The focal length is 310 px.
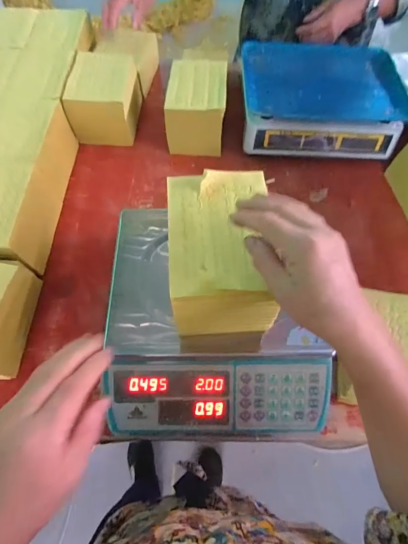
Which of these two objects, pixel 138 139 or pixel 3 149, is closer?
pixel 3 149

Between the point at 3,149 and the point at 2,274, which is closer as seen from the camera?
the point at 2,274

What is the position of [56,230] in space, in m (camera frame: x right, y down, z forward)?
(-0.270, -0.077, 0.570)

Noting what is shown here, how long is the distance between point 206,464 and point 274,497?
0.858 ft

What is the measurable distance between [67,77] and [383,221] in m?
0.677

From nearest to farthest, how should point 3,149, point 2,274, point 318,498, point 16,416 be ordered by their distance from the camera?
point 16,416
point 2,274
point 3,149
point 318,498

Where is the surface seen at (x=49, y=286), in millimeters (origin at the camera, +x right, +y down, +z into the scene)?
(-259, 24, 520)

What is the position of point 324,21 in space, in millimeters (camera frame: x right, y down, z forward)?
(289, -600, 744)

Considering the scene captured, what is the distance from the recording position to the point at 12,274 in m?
0.424

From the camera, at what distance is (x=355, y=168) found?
2.171 ft

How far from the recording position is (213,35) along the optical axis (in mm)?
2231

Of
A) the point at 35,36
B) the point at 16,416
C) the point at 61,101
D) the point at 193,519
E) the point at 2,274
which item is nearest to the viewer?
the point at 16,416

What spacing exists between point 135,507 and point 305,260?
42.6 centimetres

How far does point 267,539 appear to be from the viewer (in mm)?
254

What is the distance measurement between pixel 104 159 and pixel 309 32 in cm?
57.6

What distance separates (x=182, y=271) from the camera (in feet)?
1.055

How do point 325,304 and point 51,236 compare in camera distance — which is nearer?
point 325,304

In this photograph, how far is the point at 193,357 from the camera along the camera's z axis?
40.8 cm

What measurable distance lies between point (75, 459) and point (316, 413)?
303 mm

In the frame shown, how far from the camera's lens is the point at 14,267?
1.405 feet

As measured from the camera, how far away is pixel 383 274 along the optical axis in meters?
0.560

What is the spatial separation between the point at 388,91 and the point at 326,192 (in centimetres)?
24.4

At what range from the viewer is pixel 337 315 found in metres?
0.242
